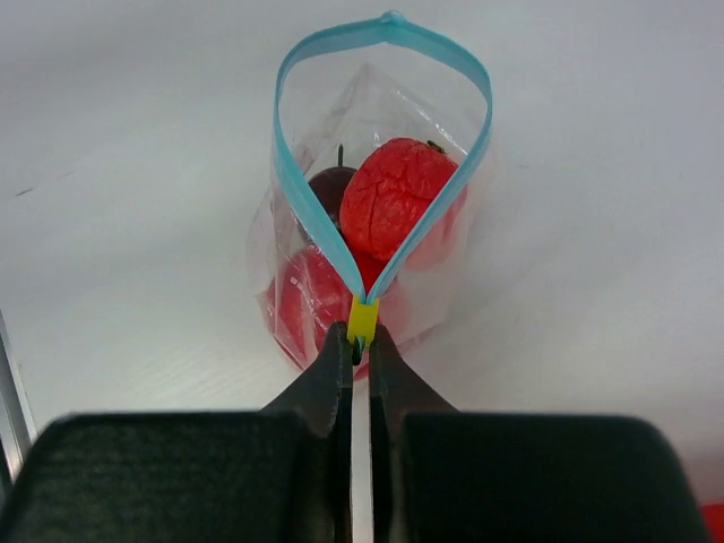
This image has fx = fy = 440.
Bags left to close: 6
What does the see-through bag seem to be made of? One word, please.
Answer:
Plastic
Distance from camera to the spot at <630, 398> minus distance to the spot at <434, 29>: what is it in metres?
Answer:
About -0.106 m
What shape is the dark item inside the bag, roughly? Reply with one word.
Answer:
Round
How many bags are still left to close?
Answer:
There are 6 bags left to close.
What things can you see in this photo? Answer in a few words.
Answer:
Zip bag, red and dark fruit-like items, gripper, white surface
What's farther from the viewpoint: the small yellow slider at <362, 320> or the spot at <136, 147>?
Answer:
The spot at <136, 147>
